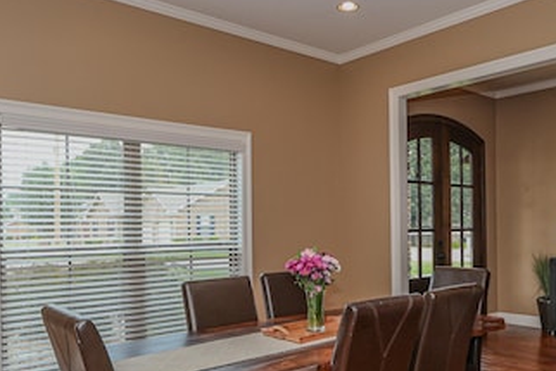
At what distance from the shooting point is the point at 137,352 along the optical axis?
242 cm

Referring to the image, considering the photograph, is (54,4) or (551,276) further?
(551,276)

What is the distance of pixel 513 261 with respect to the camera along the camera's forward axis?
6311mm

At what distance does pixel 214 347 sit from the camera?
245 cm

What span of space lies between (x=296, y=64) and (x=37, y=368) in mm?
3183

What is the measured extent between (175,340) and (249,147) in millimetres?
2255

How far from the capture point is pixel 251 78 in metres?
4.66

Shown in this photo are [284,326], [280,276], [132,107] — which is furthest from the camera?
[132,107]

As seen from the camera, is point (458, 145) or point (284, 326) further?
point (458, 145)

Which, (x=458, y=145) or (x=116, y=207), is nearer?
(x=116, y=207)

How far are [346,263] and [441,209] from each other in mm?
1778

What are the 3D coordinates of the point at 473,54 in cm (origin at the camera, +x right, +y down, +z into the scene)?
(153, -101, 398)

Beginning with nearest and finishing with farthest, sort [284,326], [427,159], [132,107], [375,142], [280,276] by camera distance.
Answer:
1. [284,326]
2. [280,276]
3. [132,107]
4. [375,142]
5. [427,159]

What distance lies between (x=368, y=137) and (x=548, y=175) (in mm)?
2696

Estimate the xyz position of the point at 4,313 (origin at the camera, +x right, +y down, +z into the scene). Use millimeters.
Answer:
(-1655, 800, 3476)

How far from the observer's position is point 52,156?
3.71 meters

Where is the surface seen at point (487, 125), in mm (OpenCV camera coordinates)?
(2723, -780, 6563)

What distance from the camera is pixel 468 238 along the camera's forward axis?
6332 millimetres

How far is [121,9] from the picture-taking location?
404 centimetres

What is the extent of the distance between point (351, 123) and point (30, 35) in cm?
270

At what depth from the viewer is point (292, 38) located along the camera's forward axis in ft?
15.7

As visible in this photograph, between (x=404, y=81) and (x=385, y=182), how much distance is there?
0.89 m

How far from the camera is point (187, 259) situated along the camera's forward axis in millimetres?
4229
